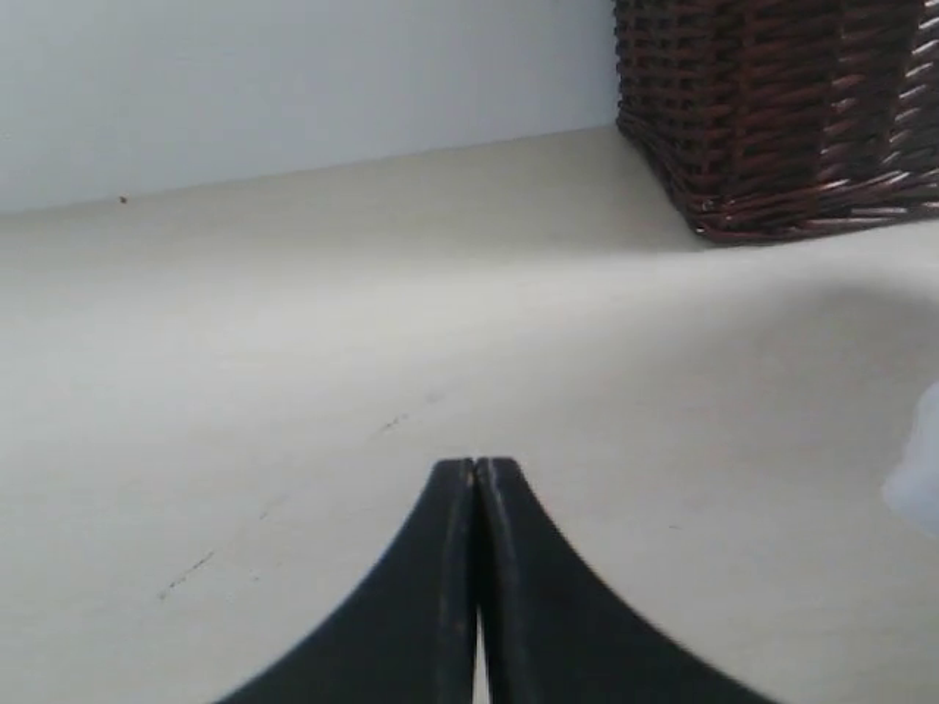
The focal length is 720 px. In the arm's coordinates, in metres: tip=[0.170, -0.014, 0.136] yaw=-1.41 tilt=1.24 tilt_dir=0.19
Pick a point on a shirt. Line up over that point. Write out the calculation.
Shirt: at (923, 470)
Spot straight below the gripper: below the picture
Gap right in the picture ≈ 0.186 m
Gap up in the picture ≈ 0.134 m
Picture right, in the arm's axes = (cos(yaw), sin(yaw)) = (cos(-1.41), sin(-1.41)) = (0.160, -0.987)
Picture up, in the arm's axes = (-sin(yaw), cos(yaw)) = (0.987, 0.160)
Move = gap right × picture right + gap up × picture up = 0.186 × (0.160, -0.987) + 0.134 × (0.987, 0.160) = (0.162, -0.162) m
Goal = tip + move = (0.170, -0.014) + (0.162, -0.162) = (0.332, -0.176) m
Distance to move = √(0.162² + (-0.162)²) = 0.229 m
Lined up before the move (within 0.02 m)? 0.229 ≥ 0.02, so no
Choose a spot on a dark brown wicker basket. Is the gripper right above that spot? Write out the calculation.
Dark brown wicker basket: at (778, 110)
Spot straight below the gripper: below the picture
Gap right in the picture ≈ 0.175 m
Gap up in the picture ≈ 0.338 m
Picture right, in the arm's axes = (cos(yaw), sin(yaw)) = (cos(-1.41), sin(-1.41)) = (0.160, -0.987)
Picture up, in the arm's axes = (-sin(yaw), cos(yaw)) = (0.987, 0.160)
Move = gap right × picture right + gap up × picture up = 0.175 × (0.160, -0.987) + 0.338 × (0.987, 0.160) = (0.362, -0.119) m
Goal = tip + move = (0.170, -0.014) + (0.362, -0.119) = (0.532, -0.133) m
Distance to move = √(0.362² + (-0.119)²) = 0.381 m
Lined up (within 0.02 m)? 0.381 ≥ 0.02, so no
